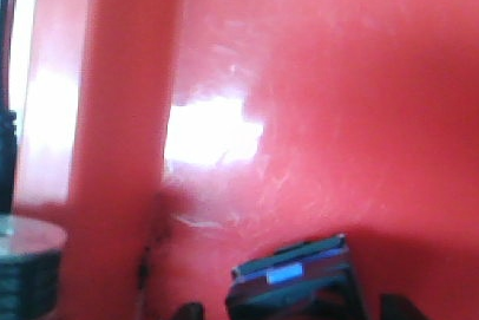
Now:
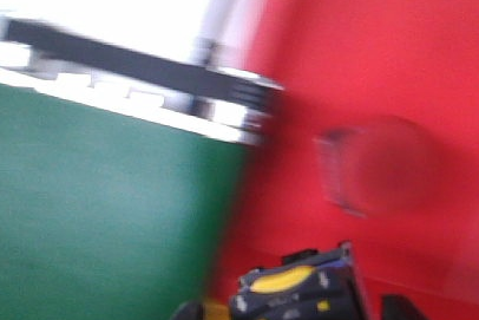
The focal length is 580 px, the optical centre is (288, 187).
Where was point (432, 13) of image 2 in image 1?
[426, 12]
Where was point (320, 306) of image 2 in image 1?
moved
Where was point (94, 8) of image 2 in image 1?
out of view
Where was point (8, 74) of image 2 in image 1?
out of view
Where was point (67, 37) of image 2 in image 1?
out of view
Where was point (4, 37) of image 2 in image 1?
out of view
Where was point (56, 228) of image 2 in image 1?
out of view
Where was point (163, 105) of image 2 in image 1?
out of view
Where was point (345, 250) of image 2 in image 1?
moved
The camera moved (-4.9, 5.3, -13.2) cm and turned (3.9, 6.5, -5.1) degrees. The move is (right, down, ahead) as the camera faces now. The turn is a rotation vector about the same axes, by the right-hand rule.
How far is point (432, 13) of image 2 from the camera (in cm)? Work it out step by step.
In image 1: (426, 12)
Lens distortion: small
Corrected for the turn = (426, 12) rotated by (-3.9, -6.5, 5.1) degrees = (369, 67)
Parallax in x = 369 - 432 = -63 px
Pixels from centre = 369 - 288 = 81 px
Depth = (focal length · move right - pixels from centre · move ahead) / parallax = (580 · (-4.9) - 81 · (-13.2)) / (-63) = (-2842 - (-1069.2)) / (-63) = -1772.8 / (-63) = 28.1 cm
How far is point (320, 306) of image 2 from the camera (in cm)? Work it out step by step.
In image 1: it moved, so can't triangulate
Depth by eye ≈ 11.5 cm
